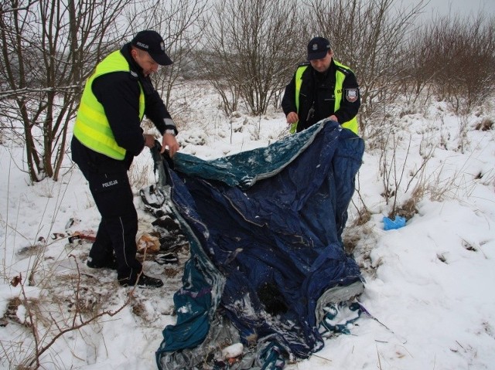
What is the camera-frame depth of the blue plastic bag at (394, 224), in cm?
318.2
